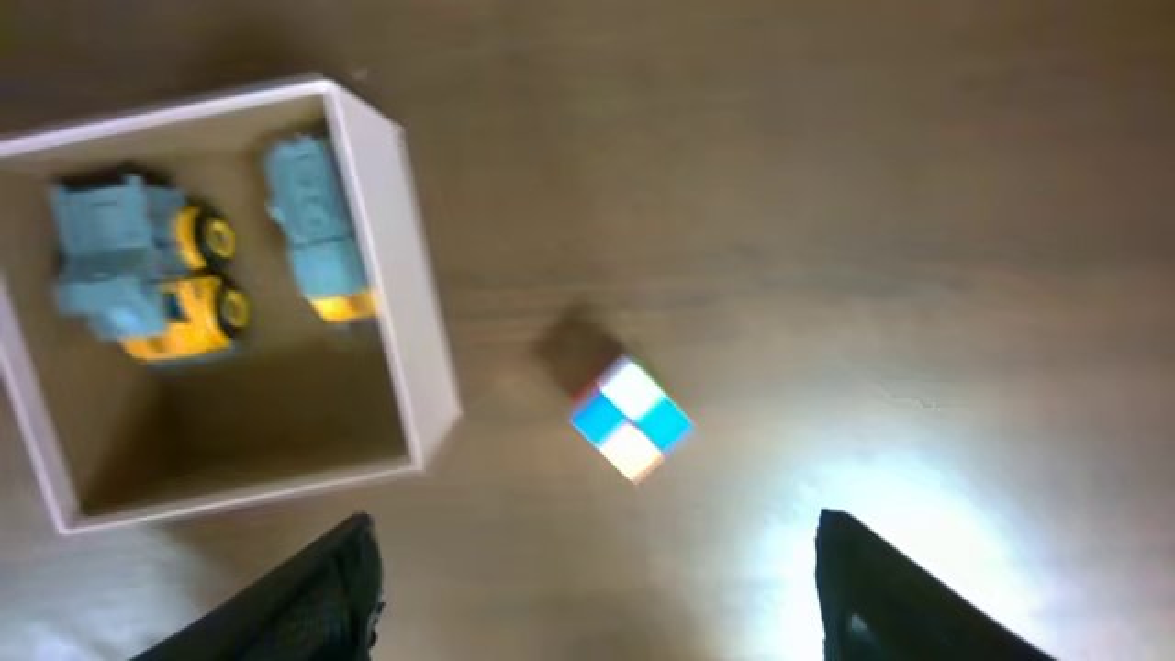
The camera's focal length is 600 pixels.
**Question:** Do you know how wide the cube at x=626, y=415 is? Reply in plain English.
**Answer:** Roughly 2.3 inches.

